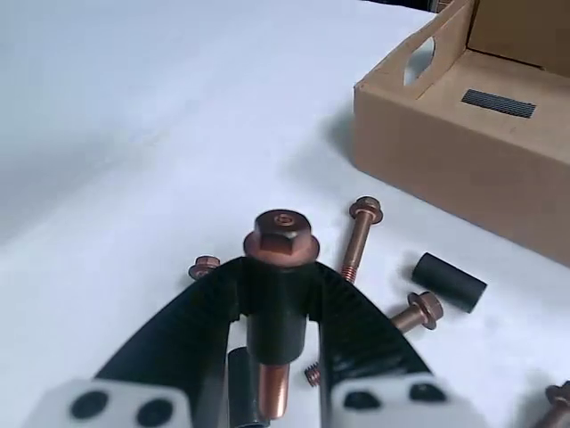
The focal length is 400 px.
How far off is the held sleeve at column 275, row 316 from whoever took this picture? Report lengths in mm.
118 millimetres
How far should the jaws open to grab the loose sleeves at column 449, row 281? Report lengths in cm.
1.6 centimetres
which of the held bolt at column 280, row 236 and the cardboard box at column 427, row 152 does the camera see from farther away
The cardboard box
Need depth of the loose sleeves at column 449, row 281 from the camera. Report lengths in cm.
20.5 centimetres
